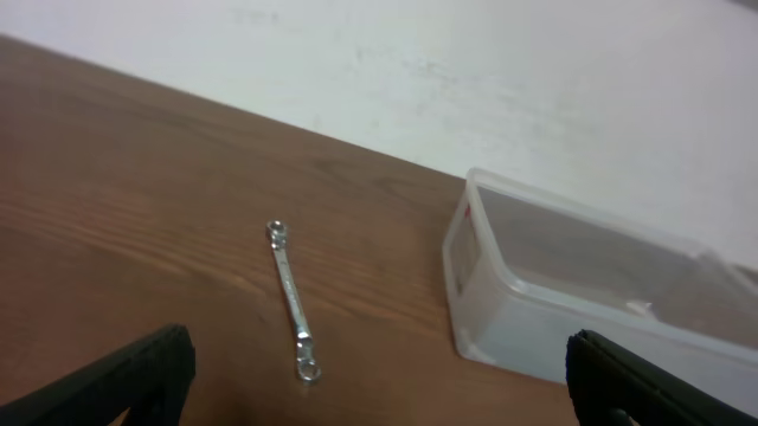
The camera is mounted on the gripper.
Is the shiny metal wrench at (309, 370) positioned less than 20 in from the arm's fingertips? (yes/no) Yes
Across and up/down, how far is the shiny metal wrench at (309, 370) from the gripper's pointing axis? Left 1.9 in and down 5.7 in
